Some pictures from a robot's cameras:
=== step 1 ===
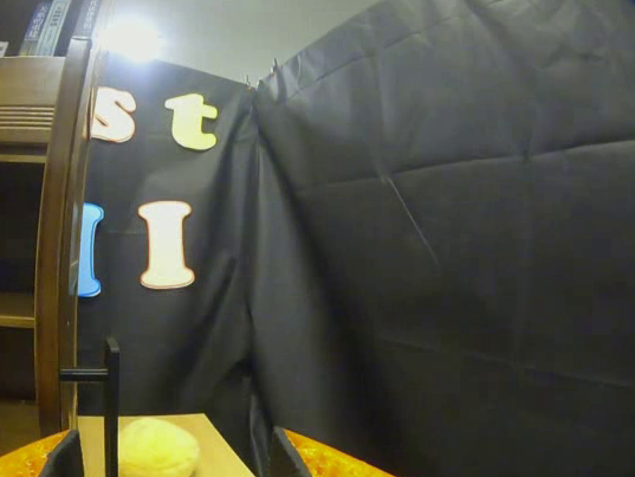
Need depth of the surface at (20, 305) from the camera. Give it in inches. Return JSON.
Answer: {"estimate_in": 15.1}
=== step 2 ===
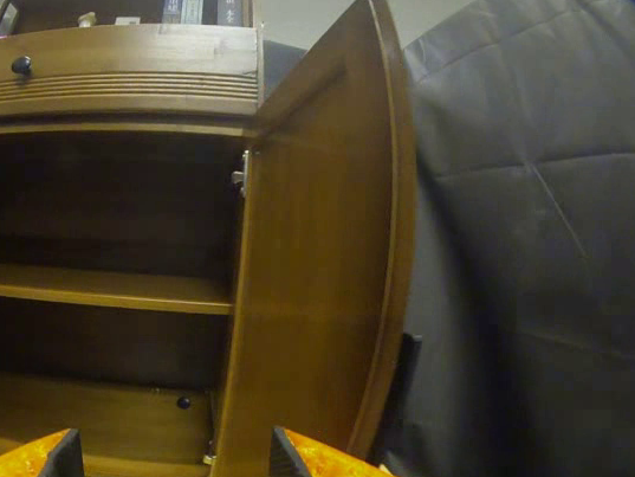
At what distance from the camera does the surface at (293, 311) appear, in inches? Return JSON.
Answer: {"estimate_in": 9.7}
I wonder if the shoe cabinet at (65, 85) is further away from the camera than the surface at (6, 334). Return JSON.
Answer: {"estimate": false}
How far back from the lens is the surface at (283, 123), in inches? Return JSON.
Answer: {"estimate_in": 11.5}
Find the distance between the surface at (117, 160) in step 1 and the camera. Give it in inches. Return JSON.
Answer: {"estimate_in": 44.4}
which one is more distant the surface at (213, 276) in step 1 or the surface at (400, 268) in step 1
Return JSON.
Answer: {"estimate": "surface at (213, 276) in step 1"}
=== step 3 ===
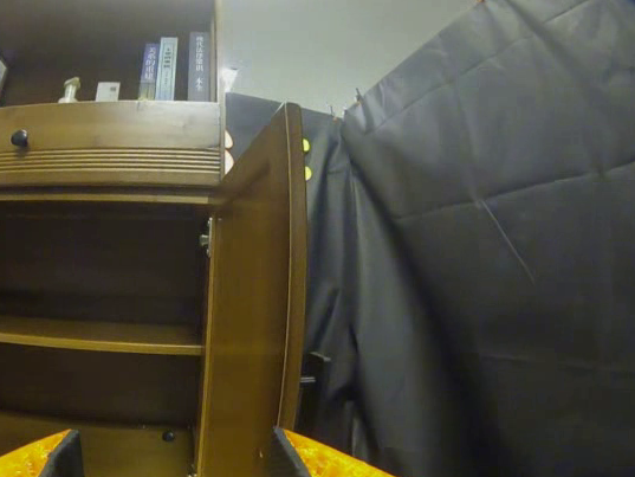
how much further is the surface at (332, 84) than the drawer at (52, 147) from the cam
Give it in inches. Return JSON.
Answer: {"estimate_in": 47.3}
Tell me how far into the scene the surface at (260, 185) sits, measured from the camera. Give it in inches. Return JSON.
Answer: {"estimate_in": 11.1}
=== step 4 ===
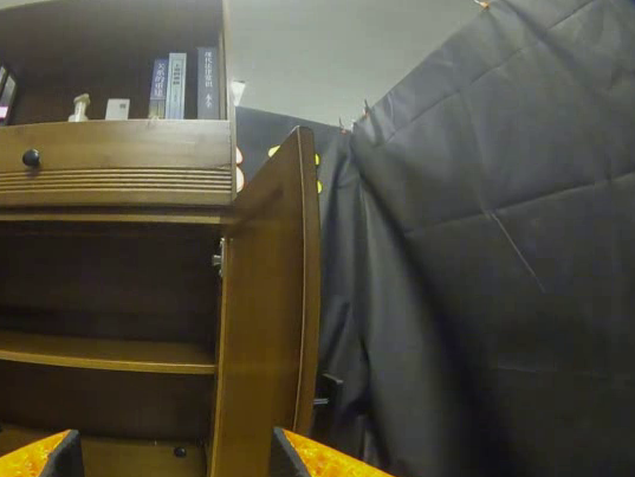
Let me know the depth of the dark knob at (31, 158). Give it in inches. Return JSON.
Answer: {"estimate_in": 15.5}
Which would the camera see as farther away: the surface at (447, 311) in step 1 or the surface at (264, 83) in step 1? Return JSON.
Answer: {"estimate": "surface at (264, 83) in step 1"}
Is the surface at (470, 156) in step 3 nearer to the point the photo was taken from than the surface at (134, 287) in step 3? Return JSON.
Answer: {"estimate": false}
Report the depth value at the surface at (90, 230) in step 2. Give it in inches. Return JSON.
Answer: {"estimate_in": 24.6}
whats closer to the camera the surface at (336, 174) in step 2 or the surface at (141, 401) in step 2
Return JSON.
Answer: {"estimate": "surface at (336, 174) in step 2"}
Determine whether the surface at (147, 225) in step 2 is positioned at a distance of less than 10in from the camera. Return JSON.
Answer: {"estimate": false}
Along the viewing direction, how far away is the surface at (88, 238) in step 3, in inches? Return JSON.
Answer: {"estimate_in": 27.1}
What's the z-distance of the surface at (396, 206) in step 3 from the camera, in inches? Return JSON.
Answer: {"estimate_in": 46.0}
